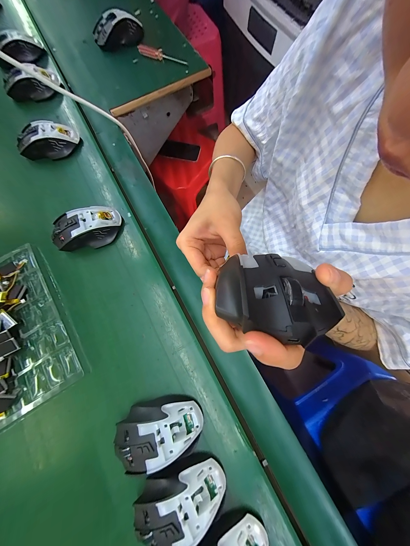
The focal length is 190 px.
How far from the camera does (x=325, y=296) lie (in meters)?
0.111

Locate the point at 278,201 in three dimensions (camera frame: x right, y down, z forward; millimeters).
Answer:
(133, -128, 334)

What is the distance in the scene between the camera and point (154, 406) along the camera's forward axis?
0.251m

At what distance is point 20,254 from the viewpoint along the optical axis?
0.326m

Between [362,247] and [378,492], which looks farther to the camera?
[378,492]

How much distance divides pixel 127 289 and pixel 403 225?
350 millimetres

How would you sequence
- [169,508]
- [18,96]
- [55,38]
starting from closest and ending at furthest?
[169,508]
[18,96]
[55,38]

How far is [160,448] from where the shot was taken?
225 millimetres

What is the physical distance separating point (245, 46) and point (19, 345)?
160.1cm

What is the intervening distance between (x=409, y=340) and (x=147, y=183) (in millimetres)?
459

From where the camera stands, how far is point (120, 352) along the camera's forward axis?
28.7 centimetres

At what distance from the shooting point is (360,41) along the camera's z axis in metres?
0.152

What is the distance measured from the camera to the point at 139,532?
21.7 cm

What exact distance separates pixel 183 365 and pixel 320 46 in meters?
0.383

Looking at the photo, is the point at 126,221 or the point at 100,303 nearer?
the point at 100,303

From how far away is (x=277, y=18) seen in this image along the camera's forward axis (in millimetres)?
660

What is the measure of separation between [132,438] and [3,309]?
27.7cm

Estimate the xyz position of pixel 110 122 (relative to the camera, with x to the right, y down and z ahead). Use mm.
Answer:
(-195, -311, 383)

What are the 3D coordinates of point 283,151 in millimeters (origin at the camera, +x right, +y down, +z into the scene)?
(109, -168, 259)

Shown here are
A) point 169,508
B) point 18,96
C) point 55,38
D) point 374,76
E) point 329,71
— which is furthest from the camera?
point 55,38

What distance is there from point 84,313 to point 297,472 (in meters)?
0.368

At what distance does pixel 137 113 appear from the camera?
43.6 cm

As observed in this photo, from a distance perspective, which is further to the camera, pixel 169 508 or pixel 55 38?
pixel 55 38
